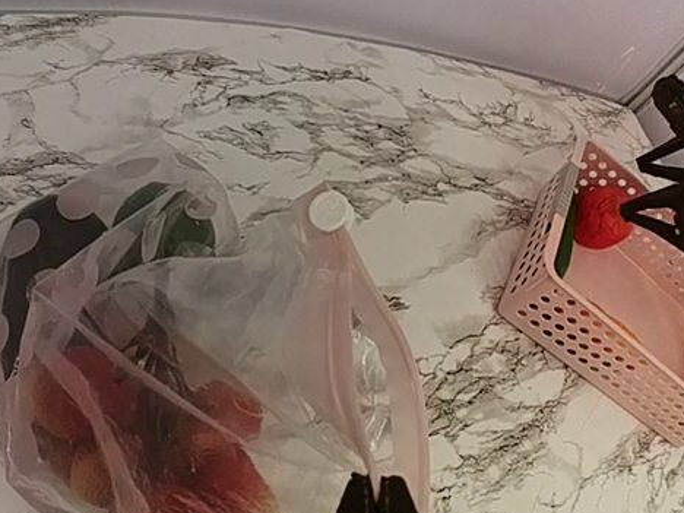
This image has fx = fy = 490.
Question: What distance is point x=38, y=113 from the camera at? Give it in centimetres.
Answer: 34.4 centimetres

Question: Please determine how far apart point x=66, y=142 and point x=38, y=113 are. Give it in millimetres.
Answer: 43 millimetres

